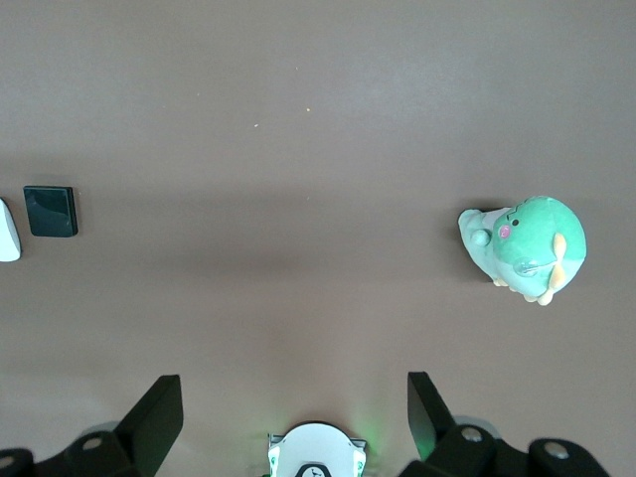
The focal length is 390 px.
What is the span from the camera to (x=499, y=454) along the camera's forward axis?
0.326ft

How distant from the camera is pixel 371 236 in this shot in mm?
632

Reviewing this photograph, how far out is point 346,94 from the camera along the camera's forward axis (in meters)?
0.574

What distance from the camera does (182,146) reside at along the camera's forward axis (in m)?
0.606

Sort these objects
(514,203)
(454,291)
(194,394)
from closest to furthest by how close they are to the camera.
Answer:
(514,203) → (454,291) → (194,394)

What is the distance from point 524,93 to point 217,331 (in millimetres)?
632

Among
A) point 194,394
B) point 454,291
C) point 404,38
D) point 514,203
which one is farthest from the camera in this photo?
point 194,394

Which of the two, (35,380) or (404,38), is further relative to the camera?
(35,380)

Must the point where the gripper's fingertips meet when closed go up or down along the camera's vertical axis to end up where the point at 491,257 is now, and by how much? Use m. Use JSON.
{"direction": "up", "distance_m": 0.036}

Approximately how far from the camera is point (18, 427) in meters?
0.775

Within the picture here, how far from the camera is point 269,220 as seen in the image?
2.075ft

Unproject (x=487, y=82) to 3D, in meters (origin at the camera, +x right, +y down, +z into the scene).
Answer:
(0.245, -0.231, 0.560)

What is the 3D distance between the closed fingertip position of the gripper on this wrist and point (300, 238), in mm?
480

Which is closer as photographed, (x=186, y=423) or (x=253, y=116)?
(x=253, y=116)

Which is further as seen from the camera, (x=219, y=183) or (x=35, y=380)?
(x=35, y=380)

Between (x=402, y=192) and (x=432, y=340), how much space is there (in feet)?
0.888

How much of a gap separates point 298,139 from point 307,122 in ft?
0.095

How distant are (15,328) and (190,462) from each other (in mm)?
426

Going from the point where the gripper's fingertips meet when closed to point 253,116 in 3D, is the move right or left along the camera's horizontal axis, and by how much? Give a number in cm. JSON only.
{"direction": "left", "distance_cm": 9.1}

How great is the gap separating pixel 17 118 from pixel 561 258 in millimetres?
807

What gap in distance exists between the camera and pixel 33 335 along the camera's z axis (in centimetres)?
71.4

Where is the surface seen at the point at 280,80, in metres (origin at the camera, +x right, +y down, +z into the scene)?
(-0.059, -0.238, 0.573)

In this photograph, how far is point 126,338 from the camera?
706 mm

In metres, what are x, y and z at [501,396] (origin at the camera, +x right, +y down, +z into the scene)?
(0.334, 0.287, 0.703)

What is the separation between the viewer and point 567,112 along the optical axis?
1.857ft

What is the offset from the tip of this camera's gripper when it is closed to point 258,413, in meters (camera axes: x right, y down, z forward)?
(-0.108, 0.276, 0.575)

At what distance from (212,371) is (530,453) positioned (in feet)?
2.285
